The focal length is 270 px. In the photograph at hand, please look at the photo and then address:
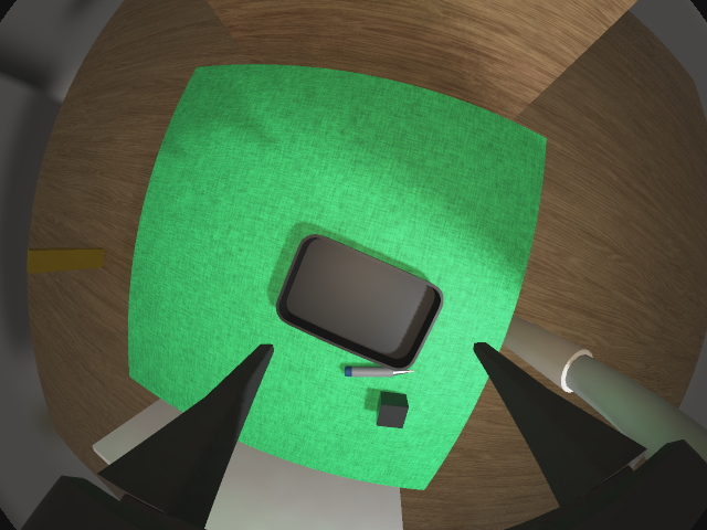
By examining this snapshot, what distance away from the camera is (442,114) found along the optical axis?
366 mm

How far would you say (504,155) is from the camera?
36.2 centimetres

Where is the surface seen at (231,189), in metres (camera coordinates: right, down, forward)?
(-0.201, -0.125, 0.397)

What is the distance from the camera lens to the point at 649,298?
1.18 m

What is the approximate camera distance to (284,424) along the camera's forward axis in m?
0.41

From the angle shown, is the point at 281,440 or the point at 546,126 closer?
the point at 281,440

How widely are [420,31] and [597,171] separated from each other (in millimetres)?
1739

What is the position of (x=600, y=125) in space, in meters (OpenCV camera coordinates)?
(1.808, -1.023, 1.156)

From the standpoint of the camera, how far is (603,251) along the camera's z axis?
121.3 cm

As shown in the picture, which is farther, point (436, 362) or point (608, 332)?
point (608, 332)

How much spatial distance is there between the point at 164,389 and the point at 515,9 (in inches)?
37.91

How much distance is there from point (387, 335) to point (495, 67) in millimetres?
557

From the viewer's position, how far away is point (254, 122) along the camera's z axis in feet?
1.28

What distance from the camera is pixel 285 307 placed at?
38.9 centimetres

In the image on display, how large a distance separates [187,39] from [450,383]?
2.77 m

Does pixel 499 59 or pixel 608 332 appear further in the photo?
pixel 608 332

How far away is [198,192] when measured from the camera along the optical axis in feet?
1.32
